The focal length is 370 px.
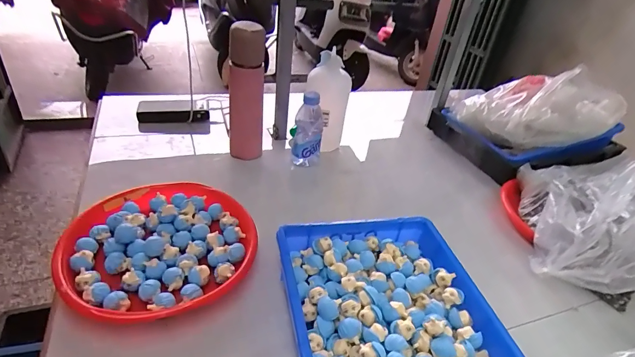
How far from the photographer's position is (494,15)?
2.086 m

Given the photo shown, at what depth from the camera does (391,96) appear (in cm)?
119.4

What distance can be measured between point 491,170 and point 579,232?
27.5 centimetres

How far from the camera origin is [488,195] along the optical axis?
0.753 metres

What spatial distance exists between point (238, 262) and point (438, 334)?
274 mm

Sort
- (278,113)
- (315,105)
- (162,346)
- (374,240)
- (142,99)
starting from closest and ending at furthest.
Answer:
1. (162,346)
2. (374,240)
3. (315,105)
4. (278,113)
5. (142,99)

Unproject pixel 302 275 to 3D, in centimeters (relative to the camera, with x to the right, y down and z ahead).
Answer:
(-2.1, 13.5, 50.9)

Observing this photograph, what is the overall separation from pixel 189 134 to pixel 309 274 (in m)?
0.483

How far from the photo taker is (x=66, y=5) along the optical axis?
1.799m

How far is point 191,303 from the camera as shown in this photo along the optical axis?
0.440 metres

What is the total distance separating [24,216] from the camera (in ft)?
4.744

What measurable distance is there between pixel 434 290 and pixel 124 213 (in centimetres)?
45.0

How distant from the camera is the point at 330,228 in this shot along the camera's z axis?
541 mm

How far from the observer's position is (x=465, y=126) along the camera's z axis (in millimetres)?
860

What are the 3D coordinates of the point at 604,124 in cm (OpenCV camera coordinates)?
(62.2, -11.7, 79.6)

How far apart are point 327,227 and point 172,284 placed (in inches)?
8.74

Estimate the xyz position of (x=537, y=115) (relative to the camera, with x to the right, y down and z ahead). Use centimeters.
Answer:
(45.3, -12.9, 75.6)

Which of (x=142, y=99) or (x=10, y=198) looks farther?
(x=10, y=198)

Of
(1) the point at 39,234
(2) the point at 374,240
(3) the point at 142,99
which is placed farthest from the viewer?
(1) the point at 39,234

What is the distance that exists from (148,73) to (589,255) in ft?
8.892

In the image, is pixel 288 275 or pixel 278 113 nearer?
pixel 288 275

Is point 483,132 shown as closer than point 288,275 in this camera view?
No

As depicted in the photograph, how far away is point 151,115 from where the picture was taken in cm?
80.1
